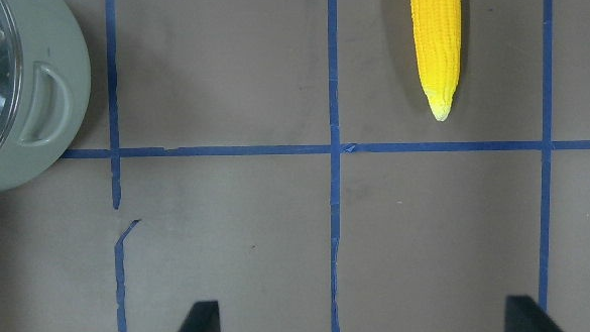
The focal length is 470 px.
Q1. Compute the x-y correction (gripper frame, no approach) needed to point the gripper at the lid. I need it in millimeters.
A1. left: 268 mm, up: 114 mm

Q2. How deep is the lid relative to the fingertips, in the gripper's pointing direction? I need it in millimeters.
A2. 227 mm

